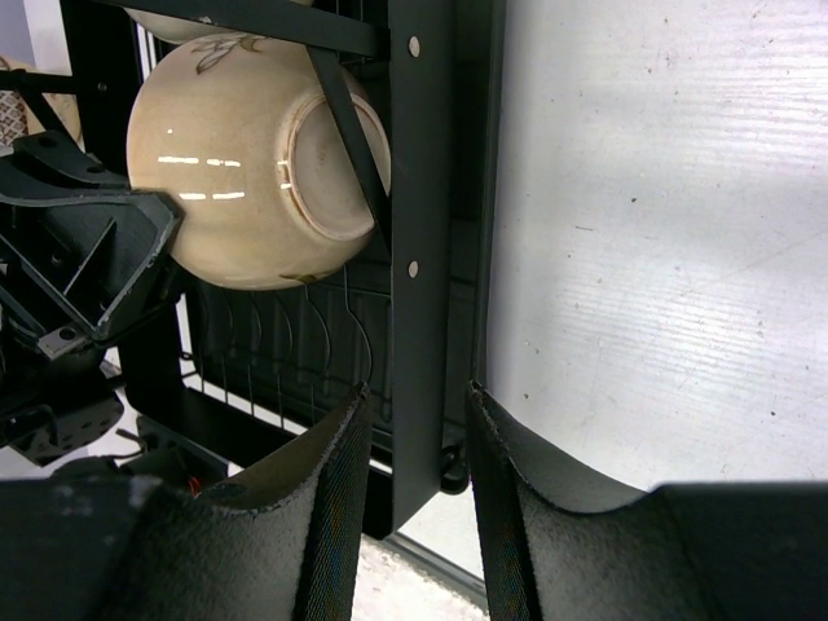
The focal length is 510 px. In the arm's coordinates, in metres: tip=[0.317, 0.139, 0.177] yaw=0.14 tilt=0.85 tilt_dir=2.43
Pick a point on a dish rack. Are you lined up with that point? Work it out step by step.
Dish rack: pixel (237, 371)
Going straight down, the gripper lands at: (603, 285)
Error right in the picture ≈ -0.298 m
Error up in the picture ≈ -0.110 m
Picture right, in the arm's axes = (cos(yaw), sin(yaw)) = (cos(0.14), sin(0.14)) = (0.990, 0.140)
Picture up, in the arm's axes = (-sin(yaw), cos(yaw)) = (-0.140, 0.990)
Move = error right × picture right + error up × picture up = -0.298 × (0.990, 0.140) + (-0.110) × (-0.140, 0.990) = (-0.280, -0.151) m
Goal = tip + move = (0.317, 0.139) + (-0.280, -0.151) = (0.037, -0.012) m
Length of the move = √((-0.280)² + (-0.151)²) = 0.318 m
Lined up (within 0.02 m)? 0.318 ≥ 0.02, so no
